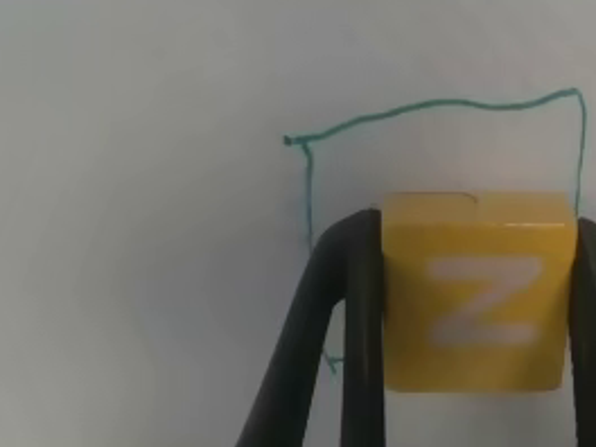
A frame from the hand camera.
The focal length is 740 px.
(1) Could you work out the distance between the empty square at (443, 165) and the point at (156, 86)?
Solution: 49 mm.
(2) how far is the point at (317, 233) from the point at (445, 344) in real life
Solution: 31 mm.
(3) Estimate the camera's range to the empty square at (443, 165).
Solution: 126 mm.
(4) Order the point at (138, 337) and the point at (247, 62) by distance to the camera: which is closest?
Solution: The point at (247, 62).
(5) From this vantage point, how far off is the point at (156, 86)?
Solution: 126 mm.
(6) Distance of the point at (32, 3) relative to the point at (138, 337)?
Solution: 60 mm.
